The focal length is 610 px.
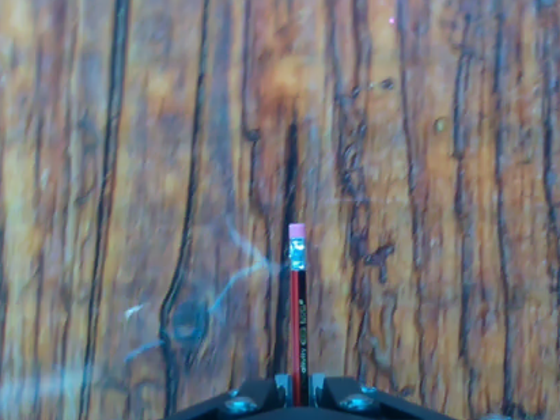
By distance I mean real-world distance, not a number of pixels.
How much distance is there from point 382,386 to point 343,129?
0.433ft

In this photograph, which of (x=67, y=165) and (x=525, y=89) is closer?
(x=525, y=89)

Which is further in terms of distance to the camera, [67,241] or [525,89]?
[67,241]

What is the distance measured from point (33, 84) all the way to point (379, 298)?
0.209m

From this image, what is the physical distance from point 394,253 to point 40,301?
7.25 inches

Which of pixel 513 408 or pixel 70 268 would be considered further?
pixel 70 268

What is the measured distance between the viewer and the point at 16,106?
326 mm

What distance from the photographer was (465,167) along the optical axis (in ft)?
1.003

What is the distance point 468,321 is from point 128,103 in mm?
206

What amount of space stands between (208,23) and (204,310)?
0.147 m

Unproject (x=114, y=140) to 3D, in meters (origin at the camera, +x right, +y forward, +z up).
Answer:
(-0.085, 0.322, 0.036)

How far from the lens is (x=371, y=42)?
1.019ft

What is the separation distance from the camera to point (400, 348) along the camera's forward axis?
0.308 m

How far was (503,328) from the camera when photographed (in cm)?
30.3

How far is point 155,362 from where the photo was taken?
31.9cm

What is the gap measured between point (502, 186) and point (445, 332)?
0.258ft

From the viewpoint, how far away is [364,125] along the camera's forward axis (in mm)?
310

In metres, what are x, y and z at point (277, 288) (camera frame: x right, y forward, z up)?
(-0.001, 0.313, -0.040)

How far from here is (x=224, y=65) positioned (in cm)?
31.7

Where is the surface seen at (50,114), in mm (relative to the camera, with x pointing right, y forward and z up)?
(-118, 325, 49)

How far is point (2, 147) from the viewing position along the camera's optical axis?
0.327m
